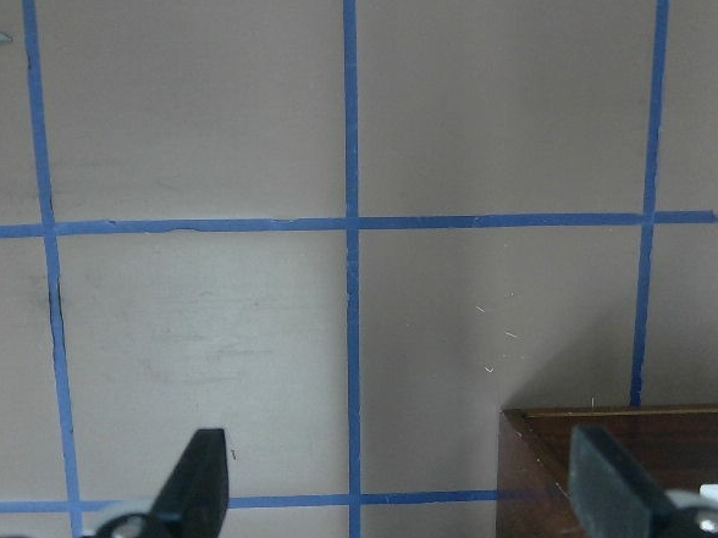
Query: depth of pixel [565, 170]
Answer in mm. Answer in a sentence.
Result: From the lens, pixel [565, 170] is about 462 millimetres away.
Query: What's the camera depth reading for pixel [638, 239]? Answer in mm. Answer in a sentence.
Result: Pixel [638, 239] lies at roughly 469 millimetres from the camera.
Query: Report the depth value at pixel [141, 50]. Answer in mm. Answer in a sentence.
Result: Pixel [141, 50] lies at roughly 445 millimetres from the camera.
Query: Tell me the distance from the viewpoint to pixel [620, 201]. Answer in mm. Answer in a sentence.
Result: The range from the camera to pixel [620, 201] is 466 millimetres.
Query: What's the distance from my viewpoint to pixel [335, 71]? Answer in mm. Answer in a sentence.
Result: The camera is separated from pixel [335, 71] by 444 millimetres.
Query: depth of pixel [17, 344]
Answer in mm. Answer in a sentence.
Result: The camera is separated from pixel [17, 344] by 462 millimetres.
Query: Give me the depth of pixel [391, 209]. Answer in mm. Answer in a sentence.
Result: Looking through the camera, pixel [391, 209] is about 457 millimetres away.
